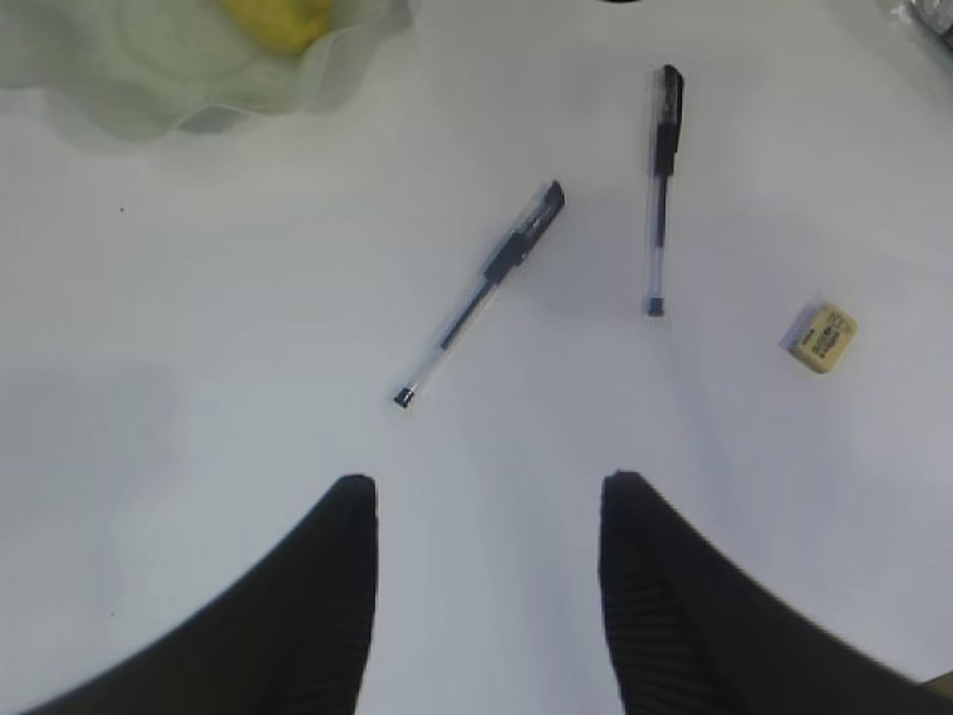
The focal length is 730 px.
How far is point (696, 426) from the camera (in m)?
0.390
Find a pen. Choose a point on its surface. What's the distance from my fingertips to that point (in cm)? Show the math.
Where the fingertips would meet: at (491, 525), depth ≈ 12.0 cm
Pen: at (547, 204), depth ≈ 40.5 cm
Forward = object depth − fingertip depth = 40.5 − 12.0 = 28.5 cm
Right of the fingertips ≈ 3.6 cm
Down from the fingertips ≈ -10.3 cm
Total distance = √(forward² + right² + down²) = √(28.5² + 3.6² + (-10.3)²) = 30.5 cm
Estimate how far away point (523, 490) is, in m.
0.374
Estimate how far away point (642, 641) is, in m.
0.095
